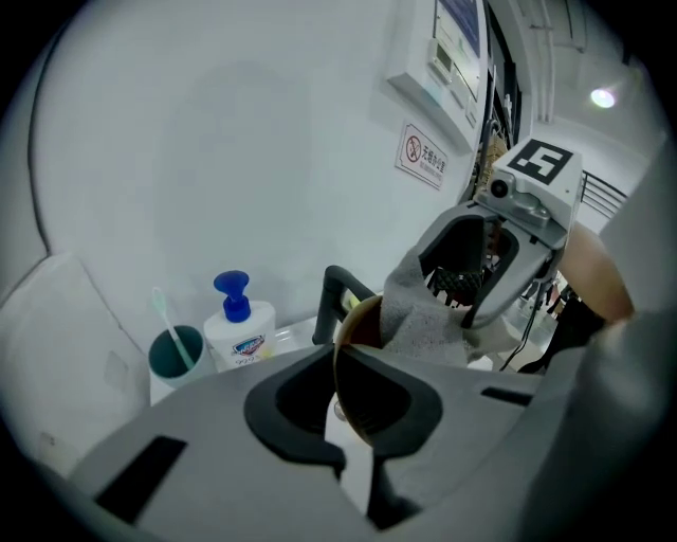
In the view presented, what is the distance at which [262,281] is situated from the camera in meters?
0.28

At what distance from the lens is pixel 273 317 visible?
8.22 inches

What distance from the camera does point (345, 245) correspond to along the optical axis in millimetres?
352

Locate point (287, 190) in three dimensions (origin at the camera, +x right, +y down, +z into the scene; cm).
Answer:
(-8.1, -12.7, 23.4)

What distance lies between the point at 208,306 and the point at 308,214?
25.0 centimetres

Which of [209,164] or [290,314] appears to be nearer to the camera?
[209,164]

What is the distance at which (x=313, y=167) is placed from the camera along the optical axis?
0.24 metres

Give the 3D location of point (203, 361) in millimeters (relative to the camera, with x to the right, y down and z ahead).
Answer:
(-161, 111, 142)

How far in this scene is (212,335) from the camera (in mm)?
150

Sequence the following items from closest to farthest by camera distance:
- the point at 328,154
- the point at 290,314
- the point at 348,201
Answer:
1. the point at 328,154
2. the point at 348,201
3. the point at 290,314

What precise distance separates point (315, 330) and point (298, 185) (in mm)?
263

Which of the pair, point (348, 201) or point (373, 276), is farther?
point (373, 276)

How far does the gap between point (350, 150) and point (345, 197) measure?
89 mm

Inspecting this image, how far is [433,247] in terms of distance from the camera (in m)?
0.14

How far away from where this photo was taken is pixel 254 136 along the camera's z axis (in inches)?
6.62

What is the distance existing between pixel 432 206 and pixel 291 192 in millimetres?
460

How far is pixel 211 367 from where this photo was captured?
158 millimetres

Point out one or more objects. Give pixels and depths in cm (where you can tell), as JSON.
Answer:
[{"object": "black faucet", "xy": [330, 302], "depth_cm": 25.2}, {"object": "blue-capped soap bottle", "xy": [241, 331], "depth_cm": 16.7}, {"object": "brown bowl", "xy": [362, 325]}, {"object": "toothbrush", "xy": [162, 306]}]
